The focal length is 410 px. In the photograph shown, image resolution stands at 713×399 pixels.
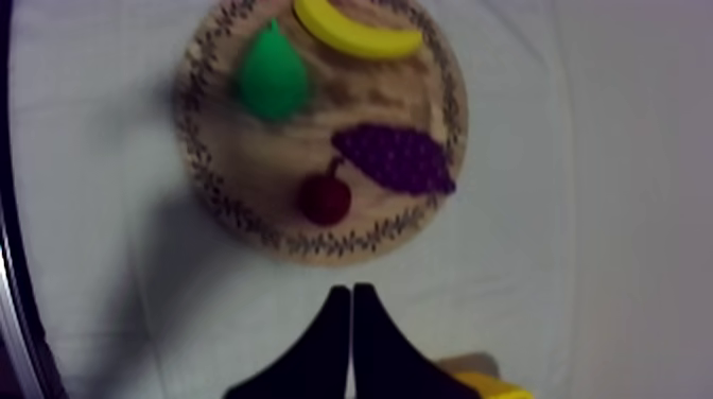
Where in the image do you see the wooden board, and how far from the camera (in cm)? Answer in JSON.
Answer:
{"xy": [228, 218], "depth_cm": 35.9}

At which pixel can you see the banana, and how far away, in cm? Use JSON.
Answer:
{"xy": [355, 33], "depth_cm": 36.6}

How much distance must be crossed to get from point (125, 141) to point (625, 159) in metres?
0.59

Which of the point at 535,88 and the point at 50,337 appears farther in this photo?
the point at 535,88

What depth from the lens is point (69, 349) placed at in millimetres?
312

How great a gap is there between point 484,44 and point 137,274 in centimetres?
45.7

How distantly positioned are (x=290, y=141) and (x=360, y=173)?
0.251 feet

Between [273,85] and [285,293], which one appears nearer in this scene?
[273,85]

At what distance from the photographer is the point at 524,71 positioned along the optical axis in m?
0.49

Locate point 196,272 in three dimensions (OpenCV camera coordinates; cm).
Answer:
(-16.2, 6.7, 36.2)

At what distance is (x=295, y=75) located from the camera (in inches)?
13.24

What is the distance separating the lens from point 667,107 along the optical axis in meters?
0.41

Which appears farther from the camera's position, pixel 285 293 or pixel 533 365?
pixel 533 365

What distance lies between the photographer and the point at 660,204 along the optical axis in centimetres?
44.3

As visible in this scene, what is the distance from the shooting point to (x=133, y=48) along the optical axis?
0.32 meters

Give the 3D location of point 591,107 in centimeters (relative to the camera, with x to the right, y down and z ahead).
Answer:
(31.4, -13.2, 51.0)

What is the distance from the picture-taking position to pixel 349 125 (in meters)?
0.41

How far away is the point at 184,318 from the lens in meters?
0.36

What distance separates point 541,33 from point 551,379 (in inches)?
20.49
